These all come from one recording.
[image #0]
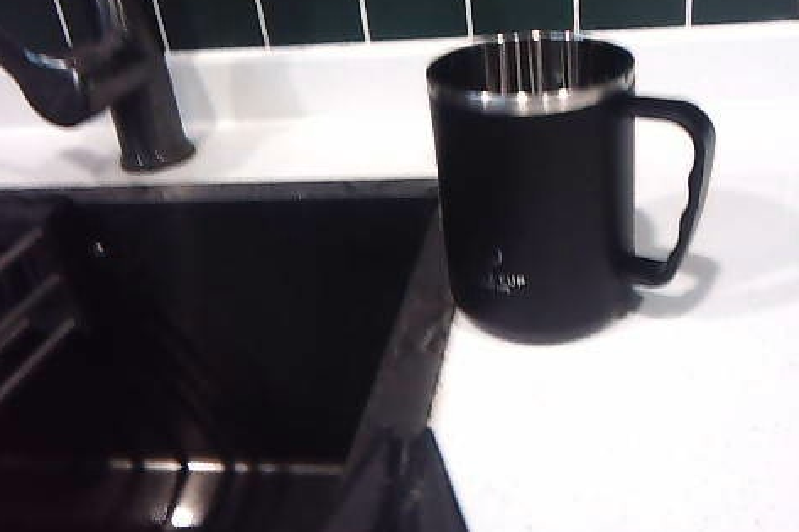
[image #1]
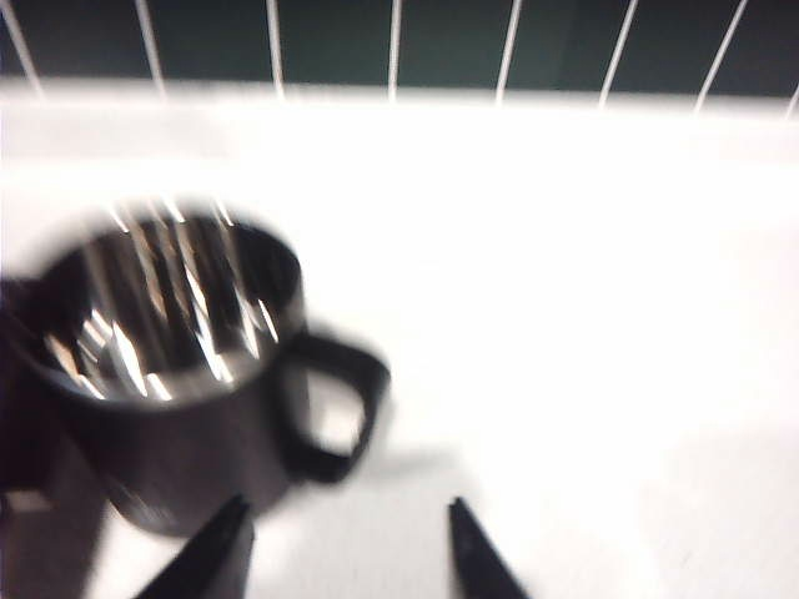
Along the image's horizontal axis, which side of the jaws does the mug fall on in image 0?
Right
